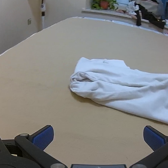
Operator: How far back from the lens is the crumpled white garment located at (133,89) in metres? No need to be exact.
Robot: 0.38 m
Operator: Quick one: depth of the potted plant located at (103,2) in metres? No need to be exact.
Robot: 2.10 m
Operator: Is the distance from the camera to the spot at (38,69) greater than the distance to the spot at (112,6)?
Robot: no
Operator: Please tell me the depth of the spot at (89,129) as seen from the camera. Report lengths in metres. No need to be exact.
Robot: 0.29 m
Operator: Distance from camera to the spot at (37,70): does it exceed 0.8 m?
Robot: no
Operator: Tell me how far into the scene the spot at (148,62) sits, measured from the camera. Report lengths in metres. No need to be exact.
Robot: 0.63 m
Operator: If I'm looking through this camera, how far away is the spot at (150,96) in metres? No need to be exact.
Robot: 0.36 m
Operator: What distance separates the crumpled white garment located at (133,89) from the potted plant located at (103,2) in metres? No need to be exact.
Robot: 2.24 m
